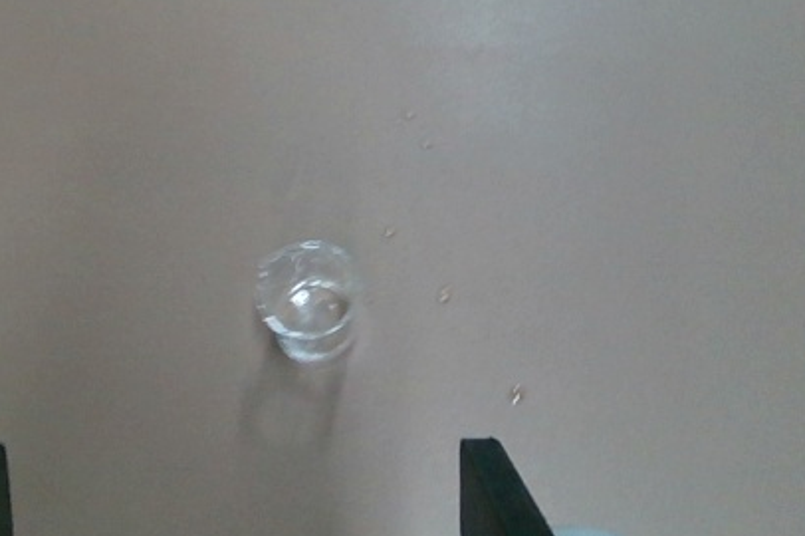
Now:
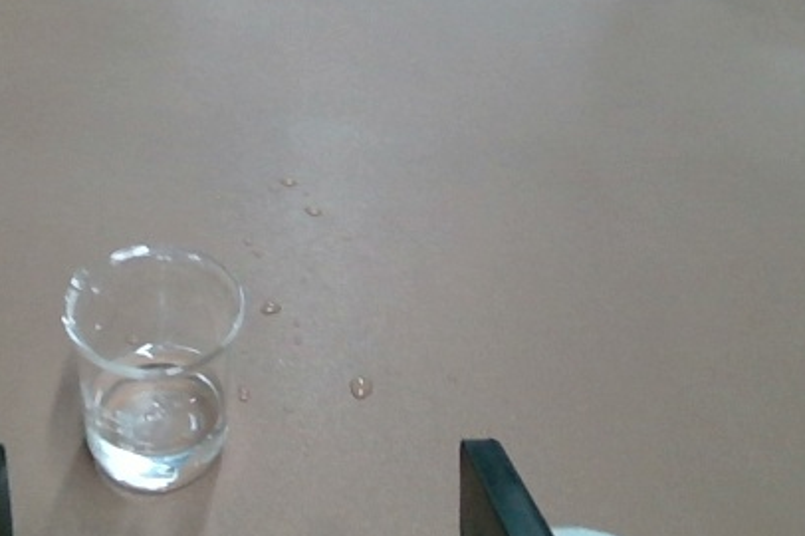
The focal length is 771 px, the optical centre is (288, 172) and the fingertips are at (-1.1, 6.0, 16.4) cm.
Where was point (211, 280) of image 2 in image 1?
[342, 266]
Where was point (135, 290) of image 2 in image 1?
[292, 270]
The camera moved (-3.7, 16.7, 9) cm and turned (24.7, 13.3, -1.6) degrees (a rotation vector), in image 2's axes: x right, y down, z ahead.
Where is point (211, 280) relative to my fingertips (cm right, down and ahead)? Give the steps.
In image 1: (342, 266)
Lens distortion: small
Corrected for the turn = (342, 266) rotated by (-24.7, -13.3, 1.6) degrees = (144, 652)
Parallax in y = 652 - 280 = 372 px
Pixels from centre = 652 - 172 = 480 px
Depth = (focal length × move down - pixels from centre × move ahead) / parallax = (771 × 16.7 - 480 × 9) / 372 = (12875.7 - 4320) / 372 = 8555.7 / 372 = 23.0 cm
Right of the camera = (x - centre x) × depth / focal length = (211 - 288) × 23.0 / 771 = -2.3 cm
Down from the camera = (y - centre y) × depth / focal length = (280 - 172) × 23.0 / 771 = 3.2 cm
Offset = (right, down, depth) - fingertips = (-2.3, 3.2, 23.0) - (-1.1, 6.0, 16.4) = (-1.2, -2.8, 6.6) cm
Between the fingers? no
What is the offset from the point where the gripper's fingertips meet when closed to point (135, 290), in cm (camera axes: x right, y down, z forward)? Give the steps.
In image 1: (292, 270)
Lens distortion: small
Corrected for the turn = (292, 270) rotated by (-24.7, -13.3, 1.6) degrees = (83, 661)
Parallax in y = 661 - 290 = 371 px
Pixels from centre = 661 - 172 = 489 px
Depth = (focal length × move down - pixels from centre × move ahead) / parallax = (771 × 16.7 - 489 × 9) / 371 = (12875.7 - 4401) / 371 = 8474.7 / 371 = 22.8 cm
Right of the camera = (x - centre x) × depth / focal length = (135 - 288) × 22.8 / 771 = -4.5 cm
Down from the camera = (y - centre y) × depth / focal length = (290 - 172) × 22.8 / 771 = 3.5 cm
Offset = (right, down, depth) - fingertips = (-4.5, 3.5, 22.8) - (-1.1, 6.0, 16.4) = (-3.4, -2.5, 6.4) cm
Between the fingers? no
